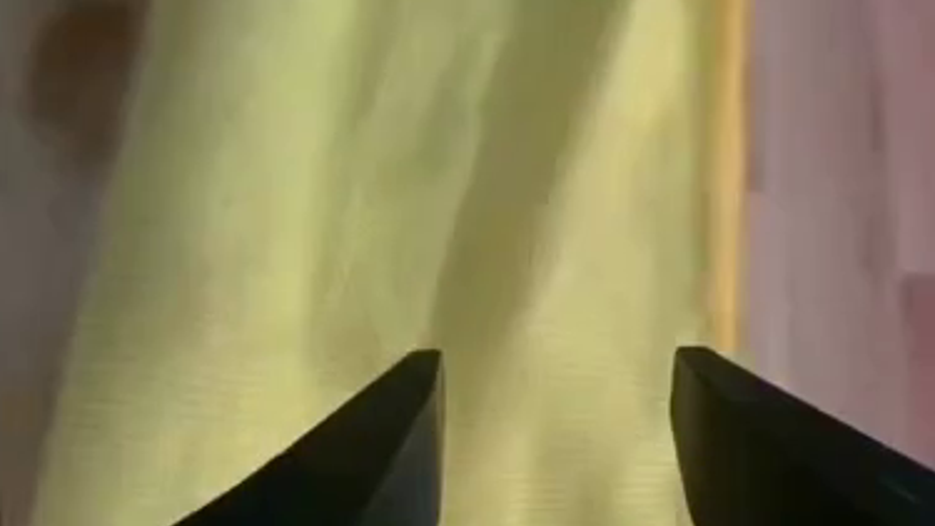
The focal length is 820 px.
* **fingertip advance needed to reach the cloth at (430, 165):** 6.1 cm.
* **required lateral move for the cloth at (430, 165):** Left.
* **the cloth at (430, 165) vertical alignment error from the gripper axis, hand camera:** Up 1.4 cm.
